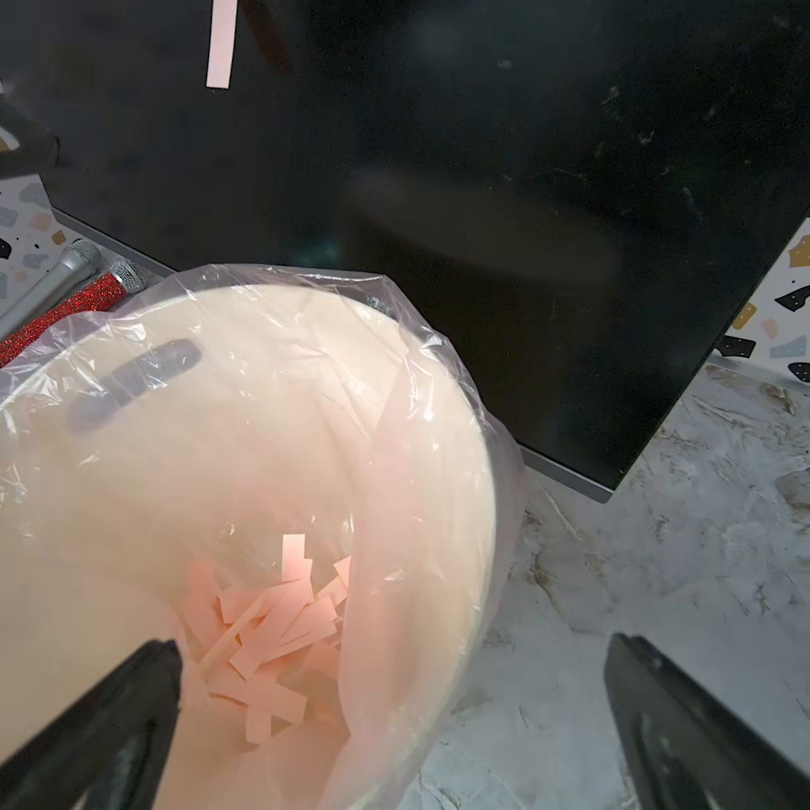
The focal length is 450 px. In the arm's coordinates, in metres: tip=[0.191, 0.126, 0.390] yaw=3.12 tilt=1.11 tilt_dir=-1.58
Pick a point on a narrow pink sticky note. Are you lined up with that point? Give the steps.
Narrow pink sticky note: at (260, 693)
Where the gripper would land if lowered vertically: (402, 707)
Error right in the picture ~ -0.106 m
Error up in the picture ~ 0.024 m
Picture right, in the arm's axes = (cos(yaw), sin(yaw)) = (cos(3.12), sin(3.12)) = (-1.000, 0.022)
Picture up, in the arm's axes = (-sin(yaw), cos(yaw)) = (-0.022, -1.000)
Move = error right * picture right + error up * picture up = -0.106 * (-1.000, 0.022) + 0.024 * (-0.022, -1.000) = (0.105, -0.026) m
Goal = tip + move = (0.191, 0.126) + (0.105, -0.026) = (0.296, 0.100) m
Length of the move = sqrt(0.105**2 + (-0.026)**2) = 0.108 m
Lined up (within 0.02 m)? 0.108 >= 0.02, so no
